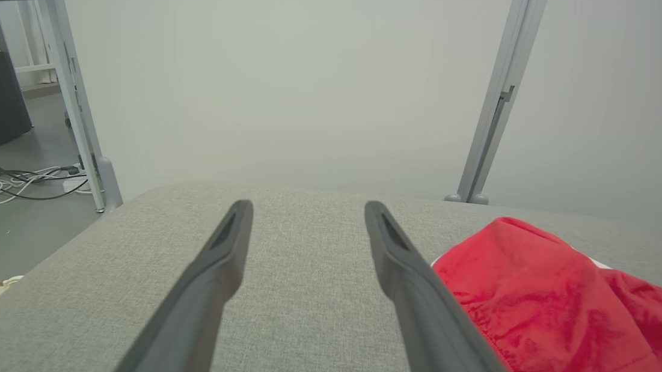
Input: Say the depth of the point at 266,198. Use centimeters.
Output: approximately 42.0 cm
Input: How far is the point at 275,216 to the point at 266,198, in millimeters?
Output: approximately 55 mm
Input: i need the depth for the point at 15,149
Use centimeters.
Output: approximately 142.5 cm
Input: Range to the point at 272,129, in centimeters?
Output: approximately 72.5 cm
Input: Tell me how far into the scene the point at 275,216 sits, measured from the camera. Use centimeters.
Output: approximately 37.4 cm
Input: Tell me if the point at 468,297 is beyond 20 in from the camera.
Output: no
